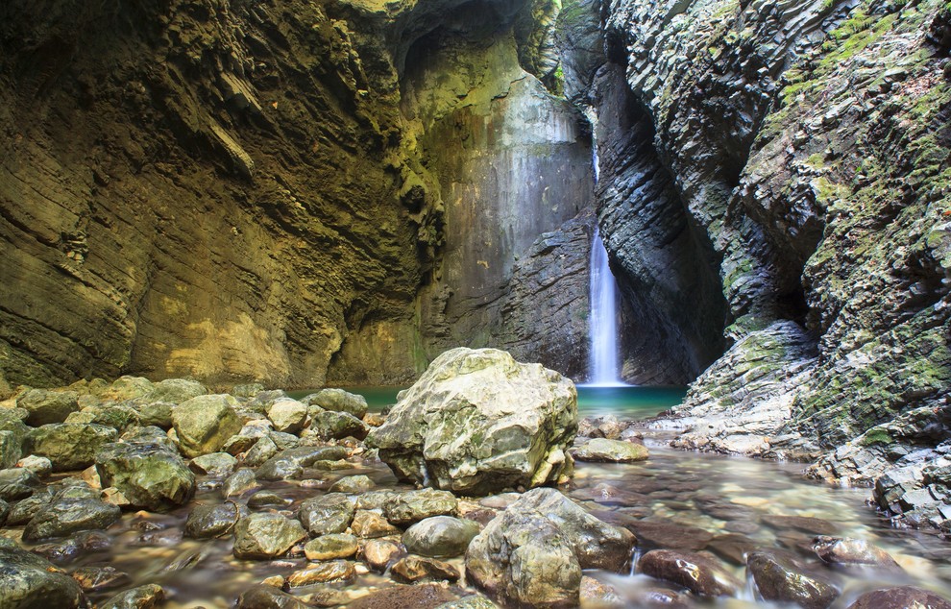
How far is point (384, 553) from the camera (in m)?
2.91
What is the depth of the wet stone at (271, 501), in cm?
397.9
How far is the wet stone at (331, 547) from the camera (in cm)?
296.9
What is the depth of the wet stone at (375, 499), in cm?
380.7
